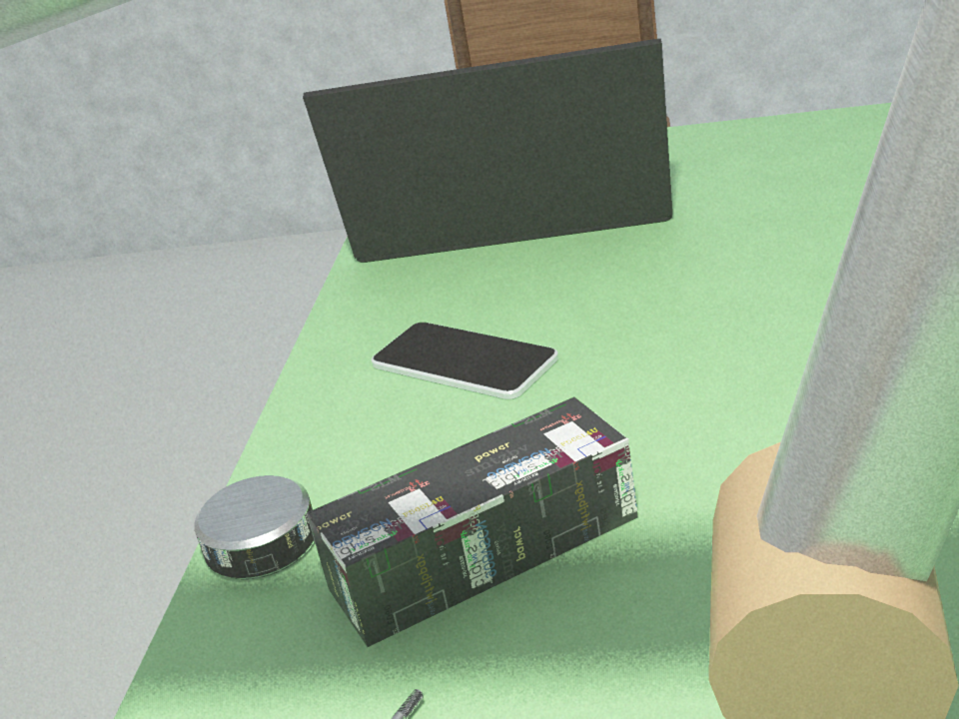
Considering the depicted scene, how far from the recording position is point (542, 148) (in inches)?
47.16

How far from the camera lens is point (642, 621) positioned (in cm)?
77.6

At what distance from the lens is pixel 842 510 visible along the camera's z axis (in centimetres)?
43.5

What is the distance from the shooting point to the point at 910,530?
0.434 meters

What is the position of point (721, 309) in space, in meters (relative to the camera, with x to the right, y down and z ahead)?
(0.216, -0.045, 1.097)

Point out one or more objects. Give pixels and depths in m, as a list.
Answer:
- box (473, 517): 0.794 m
- can (255, 527): 0.869 m

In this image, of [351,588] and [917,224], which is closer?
[917,224]

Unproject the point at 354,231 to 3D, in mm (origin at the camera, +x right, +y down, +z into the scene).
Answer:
(-130, -133, 1271)

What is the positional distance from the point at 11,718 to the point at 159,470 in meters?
0.673

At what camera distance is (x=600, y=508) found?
84.4 cm

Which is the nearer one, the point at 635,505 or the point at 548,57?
the point at 635,505

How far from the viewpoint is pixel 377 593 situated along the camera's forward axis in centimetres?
78.1

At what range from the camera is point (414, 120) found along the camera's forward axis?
117.1cm

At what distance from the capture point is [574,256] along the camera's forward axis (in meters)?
1.236

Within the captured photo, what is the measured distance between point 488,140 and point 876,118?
506 millimetres

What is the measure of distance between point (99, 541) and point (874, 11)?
2214 millimetres

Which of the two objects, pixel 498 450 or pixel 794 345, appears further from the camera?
pixel 794 345

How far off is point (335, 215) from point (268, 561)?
268.6cm
